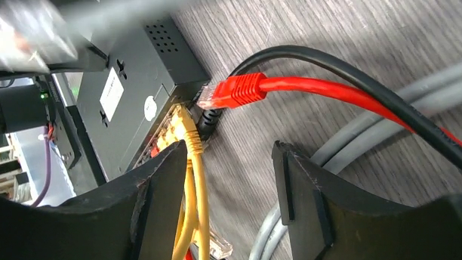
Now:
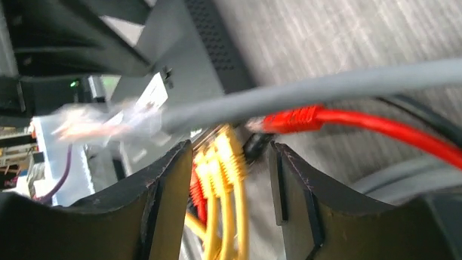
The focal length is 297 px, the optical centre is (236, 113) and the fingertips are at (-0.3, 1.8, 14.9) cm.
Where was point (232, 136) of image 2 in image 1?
[185, 115]
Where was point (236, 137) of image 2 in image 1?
[190, 117]
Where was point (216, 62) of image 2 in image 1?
[159, 46]
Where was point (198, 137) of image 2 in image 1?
[155, 120]
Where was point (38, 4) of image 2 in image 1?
out of view
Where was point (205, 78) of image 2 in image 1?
[152, 63]
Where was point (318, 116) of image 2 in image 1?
[260, 86]
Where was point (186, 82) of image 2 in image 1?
[137, 69]
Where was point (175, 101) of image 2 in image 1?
[131, 91]
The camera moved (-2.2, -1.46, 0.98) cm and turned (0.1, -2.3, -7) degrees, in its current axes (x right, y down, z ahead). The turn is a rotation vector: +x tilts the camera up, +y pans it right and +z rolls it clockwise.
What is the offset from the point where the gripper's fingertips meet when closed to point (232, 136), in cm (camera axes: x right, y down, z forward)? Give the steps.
Match in image 1: (185, 115)
Lens distortion: small
Without the rotation = (185, 115) rotated by (-0.1, 2.3, 7) degrees = (197, 110)
Shift in x = 197 - 232 = -35 px
Pixels from centre = 197 - 236 = -39 px
Depth = (focal length * move right - pixels from centre * move ahead) / shift = (297 * (-2.2) - (-39) * 0.98) / (-35) = (-653.4 - (-38.22)) / (-35) = -615.18 / (-35) = 17.6 cm
Right of the camera = (x - centre x) * depth / focal length = (232 - 236) * 17.6 / 297 = -0.2 cm
Down from the camera = (y - centre y) * depth / focal length = (136 - 113) * 17.6 / 297 = 1.4 cm
From the fingertips = (right, down, depth) - fingertips = (-0.2, 1.4, 17.6) - (-0.3, 1.8, 14.9) = (0.1, -0.4, 2.7) cm
Between the fingers? no
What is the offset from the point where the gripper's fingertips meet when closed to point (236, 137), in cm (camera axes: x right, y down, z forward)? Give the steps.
Match in image 1: (190, 117)
Lens distortion: small
Without the rotation = (190, 117) rotated by (-0.1, 2.3, 7) degrees = (202, 113)
Shift in x = 202 - 236 = -34 px
Pixels from centre = 202 - 236 = -34 px
Depth = (focal length * move right - pixels from centre * move ahead) / shift = (297 * (-2.2) - (-34) * 0.98) / (-34) = (-653.4 - (-33.32)) / (-34) = -620.08 / (-34) = 18.2 cm
Right of the camera = (x - centre x) * depth / focal length = (236 - 236) * 18.2 / 297 = 0.0 cm
Down from the camera = (y - centre y) * depth / focal length = (137 - 113) * 18.2 / 297 = 1.5 cm
From the fingertips = (right, down, depth) - fingertips = (0.0, 1.5, 18.2) - (-0.3, 1.8, 14.9) = (0.3, -0.3, 3.3) cm
Between the fingers? no
